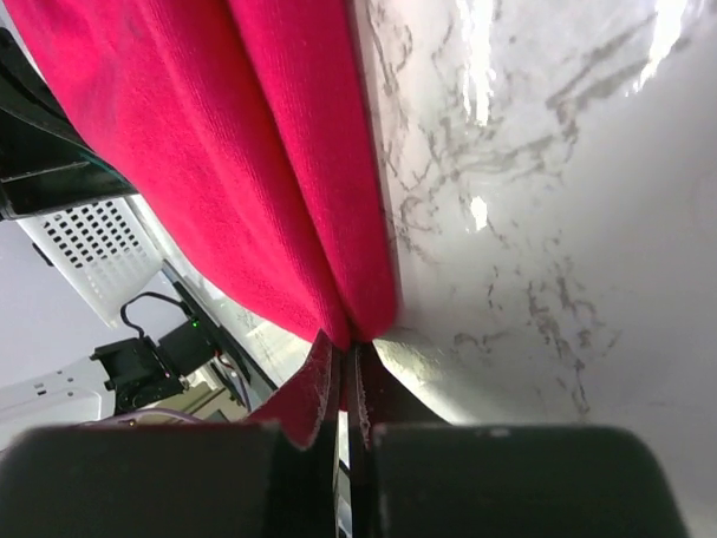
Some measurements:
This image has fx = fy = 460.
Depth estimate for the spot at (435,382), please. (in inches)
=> 5.2 inches.
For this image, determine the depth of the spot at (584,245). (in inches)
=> 2.5 inches.
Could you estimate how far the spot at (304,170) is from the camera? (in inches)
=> 3.7 inches.
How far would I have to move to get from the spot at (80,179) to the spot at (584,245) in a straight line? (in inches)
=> 11.3 inches.
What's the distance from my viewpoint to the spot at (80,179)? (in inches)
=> 10.6 inches.
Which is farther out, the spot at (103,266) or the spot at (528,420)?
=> The spot at (103,266).
